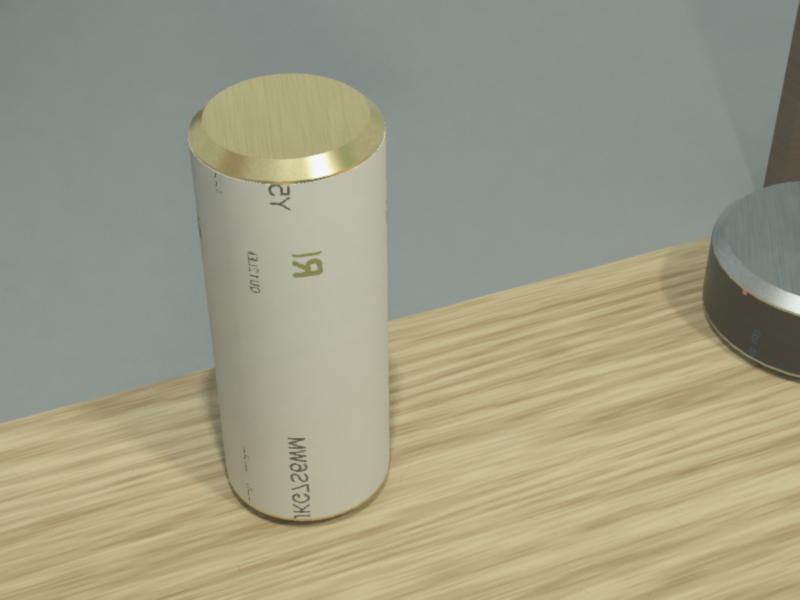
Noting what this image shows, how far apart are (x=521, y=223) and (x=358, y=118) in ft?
4.561

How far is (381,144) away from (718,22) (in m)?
1.935

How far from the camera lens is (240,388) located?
39.5 centimetres

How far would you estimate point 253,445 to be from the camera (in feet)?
1.335

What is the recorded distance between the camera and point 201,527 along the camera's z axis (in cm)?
42.5

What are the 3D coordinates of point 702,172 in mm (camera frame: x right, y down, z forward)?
(410, -173, 1832)

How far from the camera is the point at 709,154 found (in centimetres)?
186.8

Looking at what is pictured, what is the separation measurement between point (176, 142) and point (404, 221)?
374 mm

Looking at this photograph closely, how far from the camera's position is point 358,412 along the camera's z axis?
403 millimetres

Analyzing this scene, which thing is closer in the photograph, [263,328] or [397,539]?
[263,328]

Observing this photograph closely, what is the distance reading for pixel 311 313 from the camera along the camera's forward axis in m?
0.371

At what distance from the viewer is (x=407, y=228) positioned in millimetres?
1732

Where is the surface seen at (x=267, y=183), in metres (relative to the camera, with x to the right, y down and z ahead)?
(-0.034, -0.030, 0.345)

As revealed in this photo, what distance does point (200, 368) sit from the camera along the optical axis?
1.519 meters

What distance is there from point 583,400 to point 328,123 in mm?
162

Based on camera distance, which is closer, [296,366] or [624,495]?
[296,366]

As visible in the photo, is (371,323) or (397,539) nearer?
(371,323)
